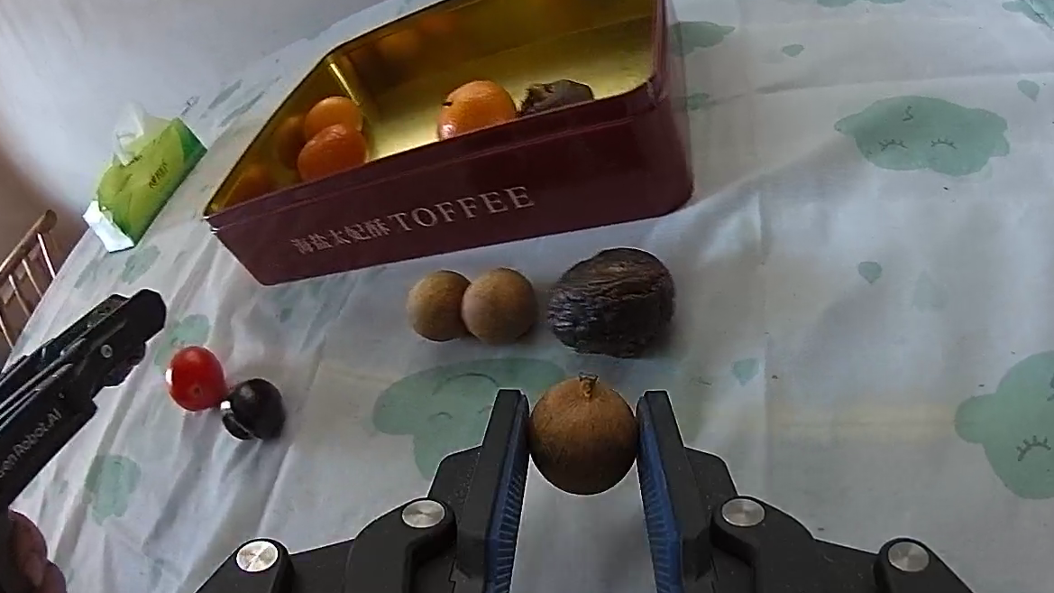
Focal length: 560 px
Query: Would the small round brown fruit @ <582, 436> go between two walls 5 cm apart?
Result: Yes.
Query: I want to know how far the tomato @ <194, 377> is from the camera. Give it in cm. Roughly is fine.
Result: 20 cm.
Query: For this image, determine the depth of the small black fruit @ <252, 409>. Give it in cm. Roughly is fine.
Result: 18 cm.
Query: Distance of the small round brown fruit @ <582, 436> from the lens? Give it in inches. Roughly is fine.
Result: 4 in.
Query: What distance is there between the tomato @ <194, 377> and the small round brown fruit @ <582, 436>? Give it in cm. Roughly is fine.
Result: 20 cm.
